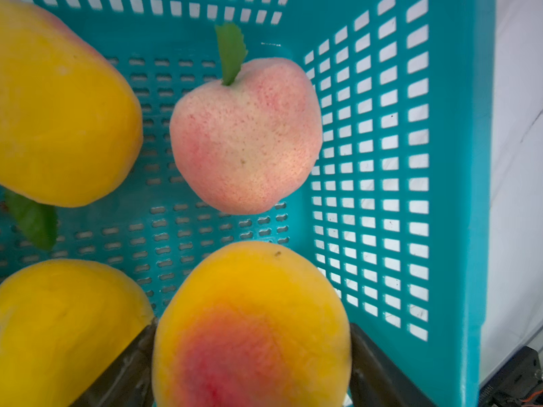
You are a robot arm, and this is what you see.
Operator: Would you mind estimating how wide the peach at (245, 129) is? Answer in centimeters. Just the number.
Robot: 6.8
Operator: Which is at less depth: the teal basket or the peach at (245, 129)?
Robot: peach
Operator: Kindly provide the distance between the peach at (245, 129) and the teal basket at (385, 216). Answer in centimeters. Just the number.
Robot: 9.3
